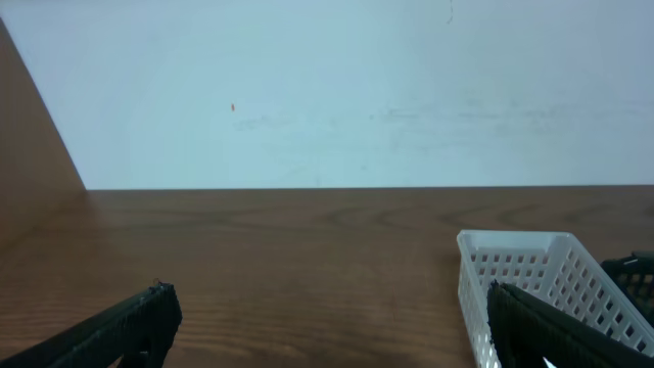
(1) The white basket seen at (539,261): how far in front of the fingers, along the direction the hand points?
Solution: 231 mm
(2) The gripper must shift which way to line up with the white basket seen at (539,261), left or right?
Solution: right
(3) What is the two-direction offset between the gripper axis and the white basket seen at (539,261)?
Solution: right: 241 mm / down: 174 mm
